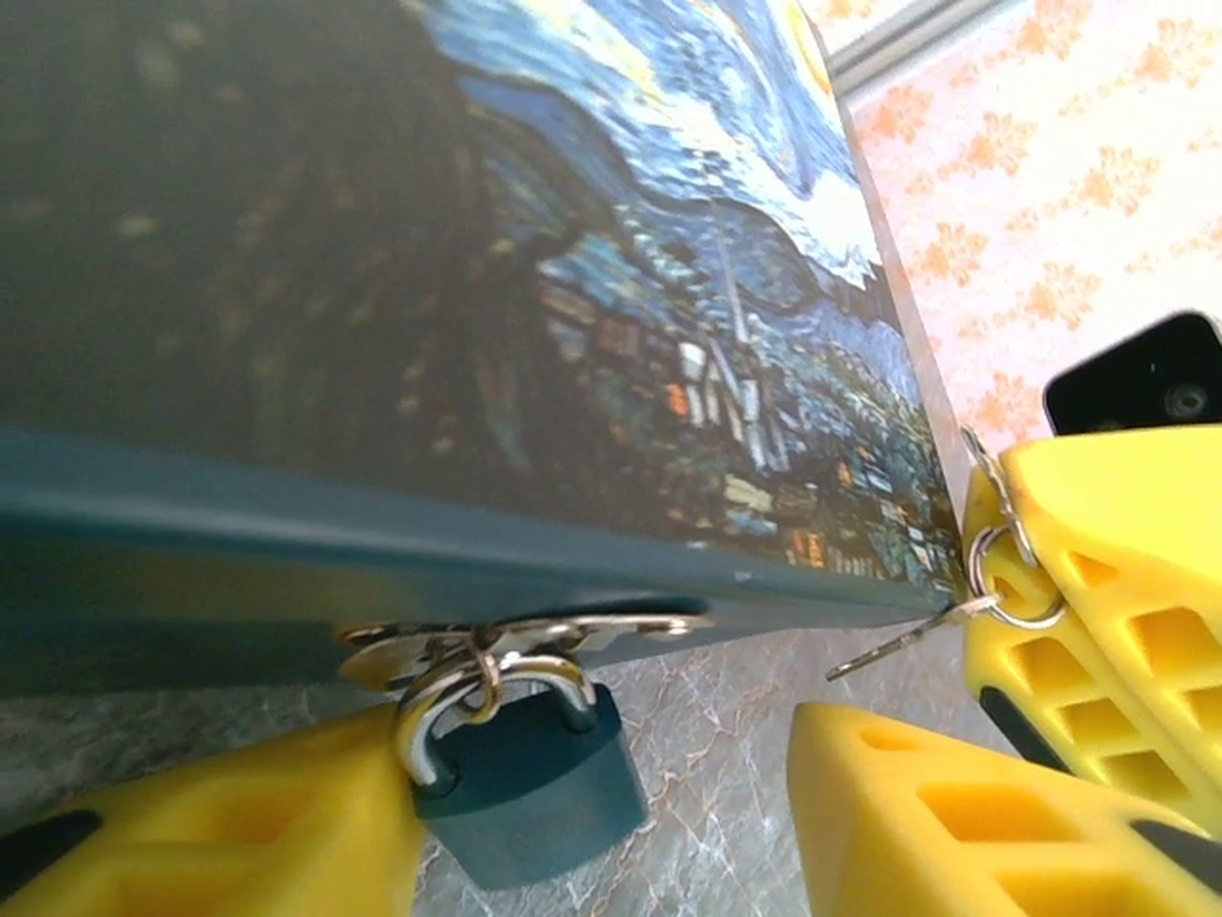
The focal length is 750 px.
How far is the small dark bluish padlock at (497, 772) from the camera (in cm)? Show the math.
Physical size ≈ 2.4 cm
Opposite edges: (413, 796), (622, 738)
Size in pixels = √((622 - 413)² + (796 - 738)²) = 217 px
Depth = focal length · physical size / size in pixels = 750 · 2.4 / 217 = 8.3 cm
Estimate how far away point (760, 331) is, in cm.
8.0
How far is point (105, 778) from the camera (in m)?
0.084
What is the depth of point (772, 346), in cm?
8.2
